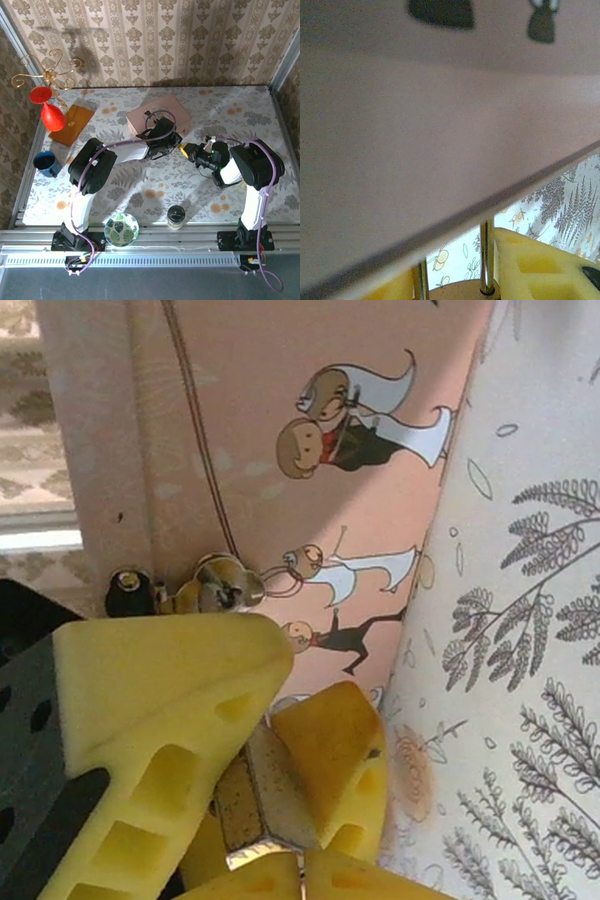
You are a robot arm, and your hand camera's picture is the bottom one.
Query: How far vertically does the small brass padlock at (248,791) sit from the gripper's forward line, in the gripper's own frame (centimeters)? Round it.
Result: up by 1 centimetre
